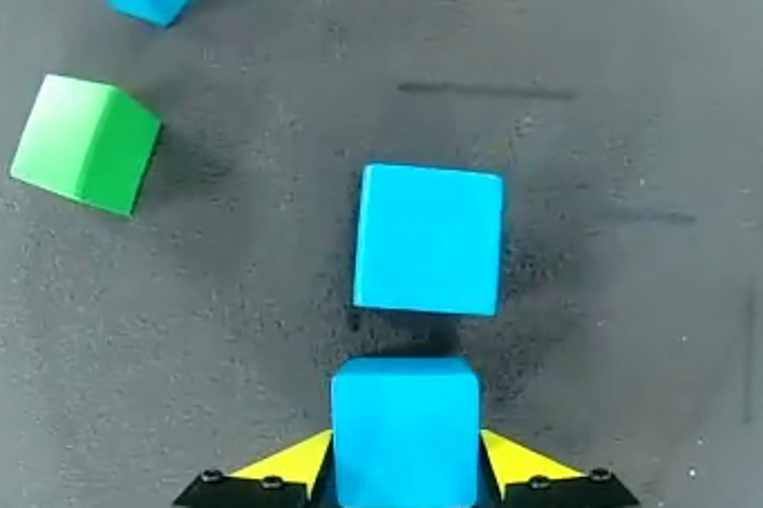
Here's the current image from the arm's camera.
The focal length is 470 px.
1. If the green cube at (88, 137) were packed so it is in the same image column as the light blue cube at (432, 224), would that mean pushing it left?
no
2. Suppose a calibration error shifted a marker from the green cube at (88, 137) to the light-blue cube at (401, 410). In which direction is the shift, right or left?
right
